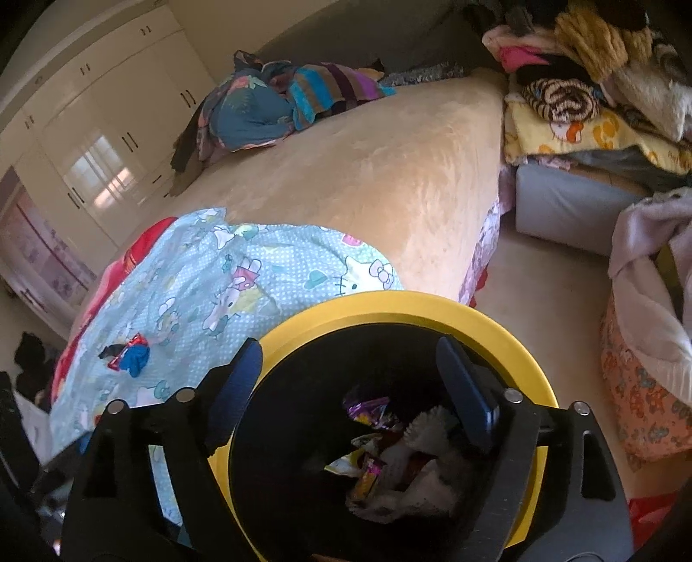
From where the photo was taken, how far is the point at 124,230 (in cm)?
201.2

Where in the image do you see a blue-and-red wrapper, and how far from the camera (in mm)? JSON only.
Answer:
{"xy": [129, 356], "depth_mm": 307}

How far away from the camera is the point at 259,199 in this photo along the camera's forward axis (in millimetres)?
576

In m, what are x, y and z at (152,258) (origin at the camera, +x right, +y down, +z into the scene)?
(-0.524, -0.045, 0.580)

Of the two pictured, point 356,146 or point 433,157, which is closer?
point 433,157

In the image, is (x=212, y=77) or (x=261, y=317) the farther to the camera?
(x=212, y=77)

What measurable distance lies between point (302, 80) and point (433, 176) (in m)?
0.83

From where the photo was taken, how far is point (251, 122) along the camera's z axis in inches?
33.86

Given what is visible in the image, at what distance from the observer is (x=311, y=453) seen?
0.27 metres

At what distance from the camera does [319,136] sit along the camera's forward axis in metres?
0.74

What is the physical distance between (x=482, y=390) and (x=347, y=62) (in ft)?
5.42

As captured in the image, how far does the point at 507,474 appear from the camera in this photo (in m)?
0.04

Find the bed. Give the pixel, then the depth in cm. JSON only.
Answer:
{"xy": [368, 182], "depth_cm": 41.1}

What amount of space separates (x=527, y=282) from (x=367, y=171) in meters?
0.56

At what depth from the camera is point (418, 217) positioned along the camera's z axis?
38.6 cm

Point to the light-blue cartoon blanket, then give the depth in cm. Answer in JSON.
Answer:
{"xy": [225, 276], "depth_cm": 34.8}

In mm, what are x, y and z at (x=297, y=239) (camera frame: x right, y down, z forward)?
(-67, -50, 364)

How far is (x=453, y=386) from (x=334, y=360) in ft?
0.53

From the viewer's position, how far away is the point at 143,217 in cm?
215.2

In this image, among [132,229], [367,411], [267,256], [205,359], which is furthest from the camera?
[132,229]
